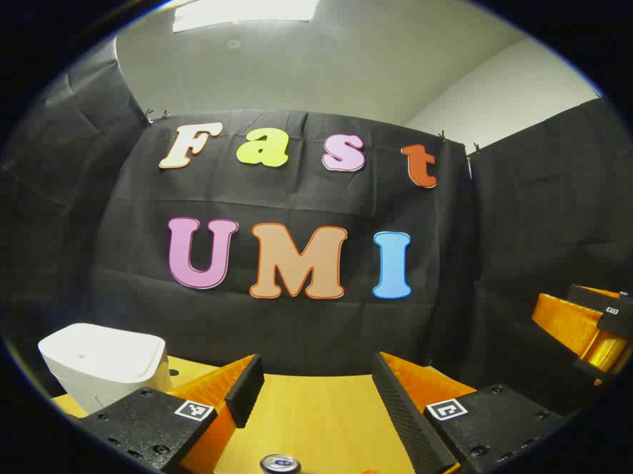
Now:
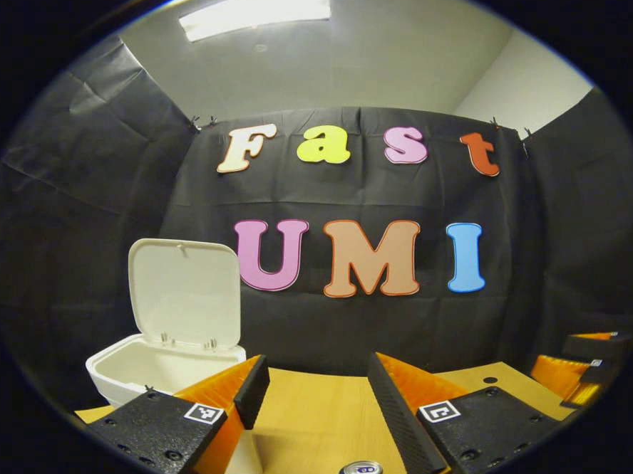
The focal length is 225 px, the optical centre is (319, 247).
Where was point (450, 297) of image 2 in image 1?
[375, 302]
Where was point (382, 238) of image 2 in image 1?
[308, 243]
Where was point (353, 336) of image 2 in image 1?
[278, 336]
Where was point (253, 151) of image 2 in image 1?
[195, 149]
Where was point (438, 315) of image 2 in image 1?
[362, 320]
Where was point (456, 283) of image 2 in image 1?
[381, 290]
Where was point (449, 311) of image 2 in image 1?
[374, 316]
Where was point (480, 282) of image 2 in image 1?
[405, 290]
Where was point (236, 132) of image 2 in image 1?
[183, 128]
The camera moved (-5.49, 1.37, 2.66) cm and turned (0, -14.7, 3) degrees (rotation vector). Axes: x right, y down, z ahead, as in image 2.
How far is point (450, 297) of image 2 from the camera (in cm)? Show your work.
Match in image 1: (375, 302)
Lens distortion: too large to triangulate
Estimated depth ≈ 68.6 cm
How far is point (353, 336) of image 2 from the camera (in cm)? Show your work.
Match in image 1: (278, 336)
Lens distortion: too large to triangulate
Estimated depth ≈ 74.9 cm
